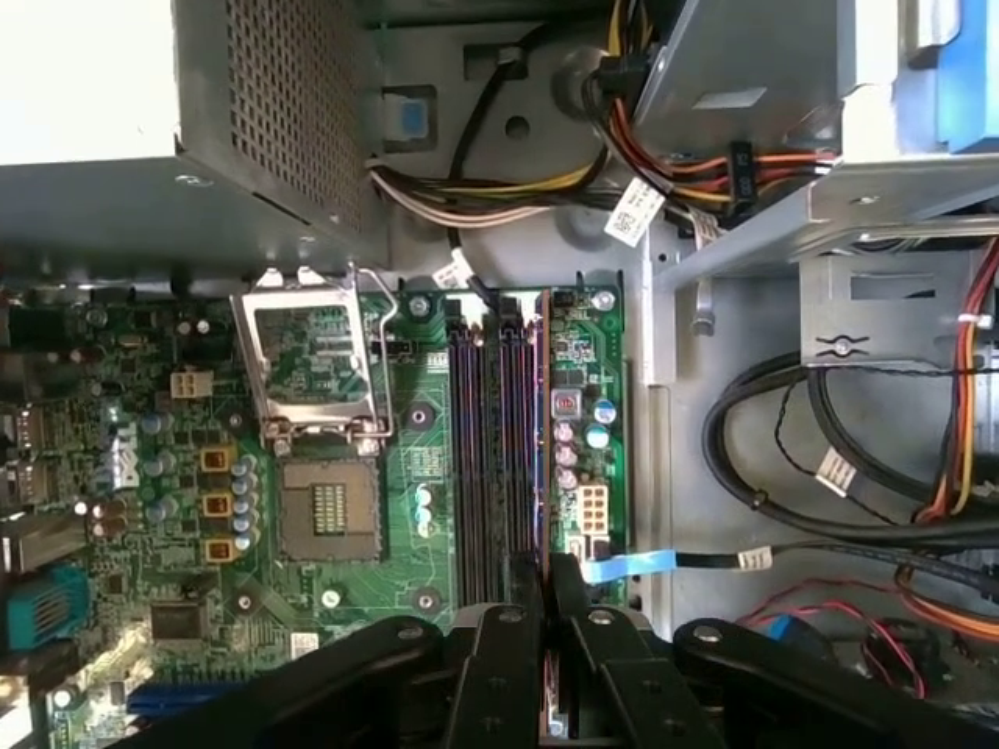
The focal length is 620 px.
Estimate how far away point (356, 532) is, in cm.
24.7
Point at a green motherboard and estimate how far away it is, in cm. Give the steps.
Pixel: (230, 557)
Edges: (84, 524), (627, 509)
Size in pixels = √((627 - 84)² + (524 - 509)²) = 543 px
True size ≈ 22.4 cm
Depth = focal length × true size / size in pixels = 620 × 22.4 / 543 = 25.6 cm
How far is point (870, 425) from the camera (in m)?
0.25
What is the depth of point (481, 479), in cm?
24.1
